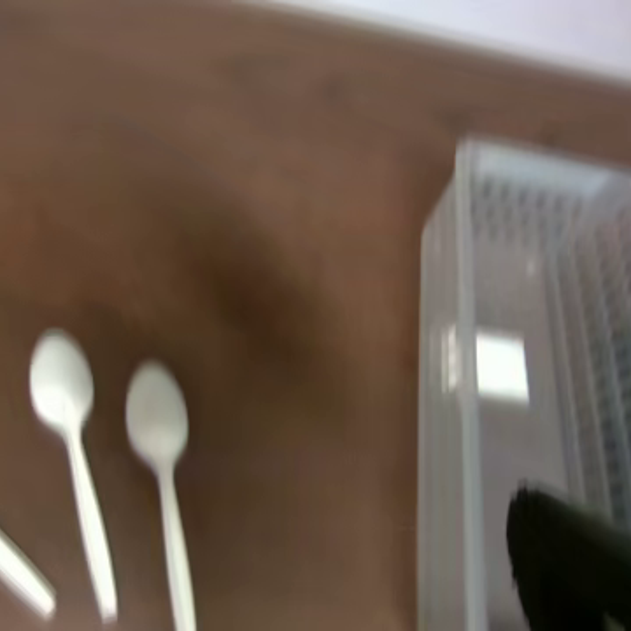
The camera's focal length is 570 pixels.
1. Please find the distance between the container at <556, 409> and the gripper's fingertips.
A: 153.5 cm
B: 60.6 cm
C: 38.1 cm
D: 96.5 cm
C
2. How much does the wrist need to advance for the fingertips to be even with the white spoon at <62, 388>?
A: 44.7 cm
B: 23.1 cm
B
3. Tell me whether the white spoon at <62, 388> is left or right of the end effector.
A: right
B: left
B
